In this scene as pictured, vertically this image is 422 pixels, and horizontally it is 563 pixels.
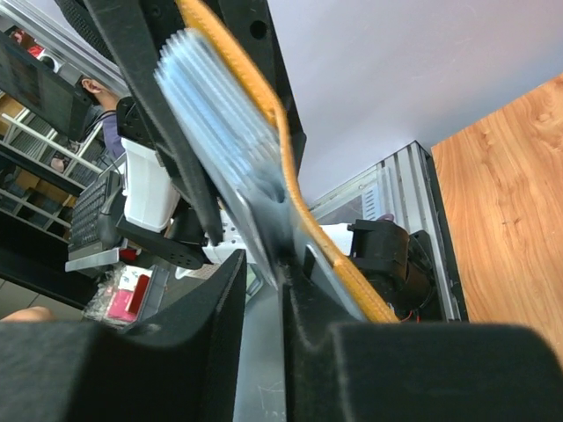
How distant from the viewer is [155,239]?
0.484 m

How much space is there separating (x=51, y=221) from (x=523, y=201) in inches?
183.87

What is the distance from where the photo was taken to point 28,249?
390.0 centimetres

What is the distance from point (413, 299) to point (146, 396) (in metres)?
0.489

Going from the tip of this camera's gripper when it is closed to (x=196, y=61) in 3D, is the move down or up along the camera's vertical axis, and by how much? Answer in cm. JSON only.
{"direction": "up", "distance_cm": 6.1}

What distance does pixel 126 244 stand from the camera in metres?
0.563

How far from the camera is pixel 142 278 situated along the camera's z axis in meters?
3.591

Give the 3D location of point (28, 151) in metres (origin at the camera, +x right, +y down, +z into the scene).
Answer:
(-2.577, -0.606, 3.802)

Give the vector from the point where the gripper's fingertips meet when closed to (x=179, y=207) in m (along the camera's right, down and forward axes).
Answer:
(-0.131, -0.023, 0.366)

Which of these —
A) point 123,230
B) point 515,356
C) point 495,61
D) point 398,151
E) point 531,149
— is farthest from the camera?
point 398,151

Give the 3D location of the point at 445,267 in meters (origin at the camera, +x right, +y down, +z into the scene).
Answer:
(0.231, 0.080, 0.534)

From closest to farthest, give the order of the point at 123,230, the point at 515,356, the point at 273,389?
the point at 515,356 → the point at 123,230 → the point at 273,389

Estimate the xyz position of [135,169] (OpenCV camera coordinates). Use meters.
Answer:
(-0.152, -0.044, 0.393)

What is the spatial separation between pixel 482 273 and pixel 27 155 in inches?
173.94

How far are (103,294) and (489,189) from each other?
152.75 inches

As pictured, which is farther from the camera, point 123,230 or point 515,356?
point 123,230

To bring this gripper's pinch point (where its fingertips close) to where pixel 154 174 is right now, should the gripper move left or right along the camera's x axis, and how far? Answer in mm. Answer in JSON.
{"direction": "left", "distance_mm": 128}

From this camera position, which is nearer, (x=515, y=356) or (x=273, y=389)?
(x=515, y=356)

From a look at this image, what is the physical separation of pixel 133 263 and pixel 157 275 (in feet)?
1.541

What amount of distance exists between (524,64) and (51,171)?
4.356 metres

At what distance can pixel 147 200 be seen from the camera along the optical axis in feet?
1.443

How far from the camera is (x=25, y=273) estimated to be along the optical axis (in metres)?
3.658

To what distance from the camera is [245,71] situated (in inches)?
4.08

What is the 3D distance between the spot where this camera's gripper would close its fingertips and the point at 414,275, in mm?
387

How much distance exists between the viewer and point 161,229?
1.586ft

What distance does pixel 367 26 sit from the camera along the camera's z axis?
567 mm
